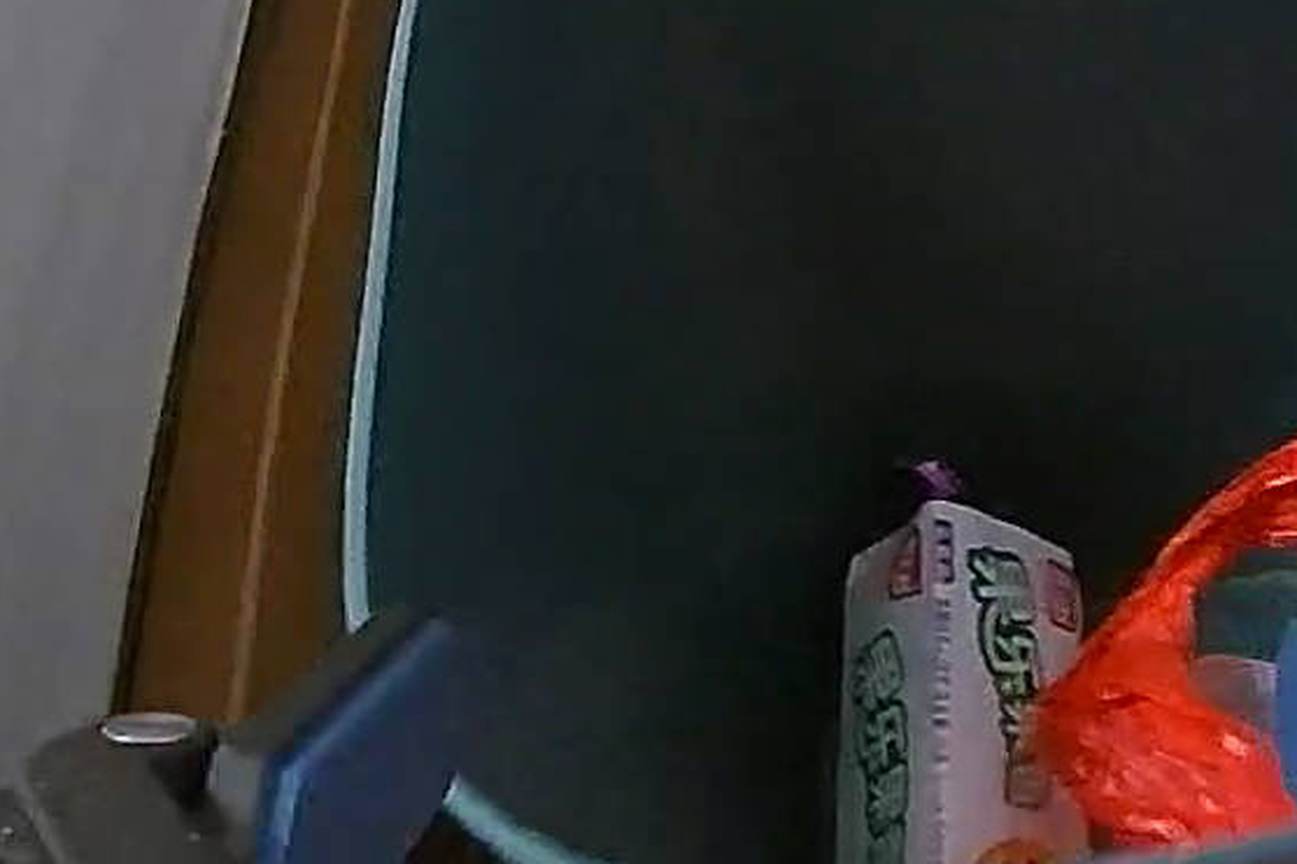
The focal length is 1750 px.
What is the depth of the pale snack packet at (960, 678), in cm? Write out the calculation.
Real span ≈ 5.2 cm
Edge pixels: (841, 678), (1055, 678)
Span in the image = 1055 − 841 = 214 px
Distance = focal length × real span / span in the image = 1750 × 5.2 / 214 = 42.5 cm
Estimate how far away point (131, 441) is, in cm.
42.7
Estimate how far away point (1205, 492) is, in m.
0.45
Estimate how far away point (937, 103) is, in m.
0.37
